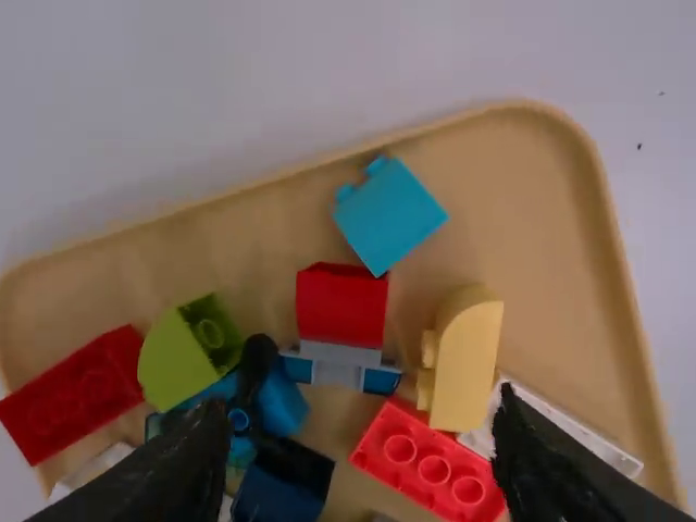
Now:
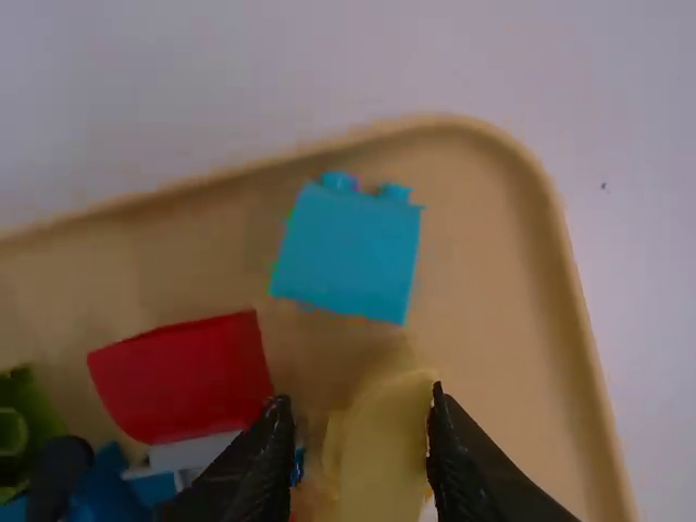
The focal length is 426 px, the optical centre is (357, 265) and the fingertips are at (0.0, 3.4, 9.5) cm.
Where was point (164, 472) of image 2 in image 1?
[307, 359]
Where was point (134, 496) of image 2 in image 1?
[285, 368]
